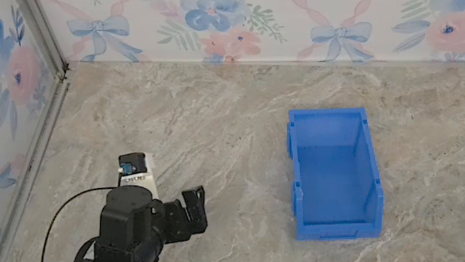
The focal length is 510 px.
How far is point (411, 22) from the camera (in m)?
1.17
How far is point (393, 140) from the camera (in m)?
1.09
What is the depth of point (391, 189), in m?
1.01
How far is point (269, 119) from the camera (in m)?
1.13
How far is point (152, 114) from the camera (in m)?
1.14
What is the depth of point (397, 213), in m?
0.98
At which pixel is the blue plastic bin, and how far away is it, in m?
(335, 179), 1.047 m
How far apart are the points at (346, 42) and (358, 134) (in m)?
0.29
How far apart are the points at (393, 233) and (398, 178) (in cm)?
12.3
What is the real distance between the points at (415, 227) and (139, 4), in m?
0.75
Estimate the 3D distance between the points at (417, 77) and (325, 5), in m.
0.29
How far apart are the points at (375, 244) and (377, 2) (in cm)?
52.6
